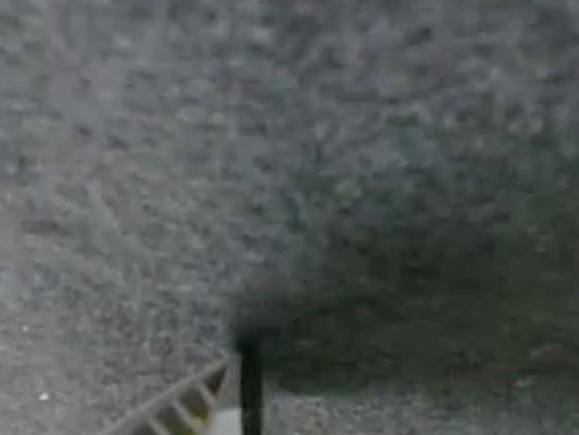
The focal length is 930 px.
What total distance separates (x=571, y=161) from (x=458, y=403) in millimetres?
48

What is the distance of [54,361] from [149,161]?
53mm

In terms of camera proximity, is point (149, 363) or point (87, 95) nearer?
point (87, 95)

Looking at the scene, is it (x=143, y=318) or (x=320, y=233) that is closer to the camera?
(x=320, y=233)

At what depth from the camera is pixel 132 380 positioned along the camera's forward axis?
0.132m

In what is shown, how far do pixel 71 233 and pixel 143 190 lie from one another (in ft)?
0.048

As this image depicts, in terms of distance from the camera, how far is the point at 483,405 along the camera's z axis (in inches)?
4.50

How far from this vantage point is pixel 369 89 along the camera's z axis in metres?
0.076

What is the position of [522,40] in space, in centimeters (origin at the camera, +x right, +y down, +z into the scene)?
(1.7, -1.3, 6.9)

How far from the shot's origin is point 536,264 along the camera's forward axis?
90 mm

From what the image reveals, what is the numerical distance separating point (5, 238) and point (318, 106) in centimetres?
4.8

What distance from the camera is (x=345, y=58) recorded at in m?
0.074

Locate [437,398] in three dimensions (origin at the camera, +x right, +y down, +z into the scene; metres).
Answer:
(0.019, 0.023, 0.116)

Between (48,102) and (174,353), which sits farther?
(174,353)

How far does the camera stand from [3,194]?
10.3cm

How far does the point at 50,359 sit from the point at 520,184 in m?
0.079

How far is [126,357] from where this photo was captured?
127 millimetres

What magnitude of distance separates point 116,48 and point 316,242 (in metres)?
0.029

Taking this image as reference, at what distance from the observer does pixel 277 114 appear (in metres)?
0.081

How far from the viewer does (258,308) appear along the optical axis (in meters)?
0.109

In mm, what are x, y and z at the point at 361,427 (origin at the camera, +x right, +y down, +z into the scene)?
(10, 29, 128)
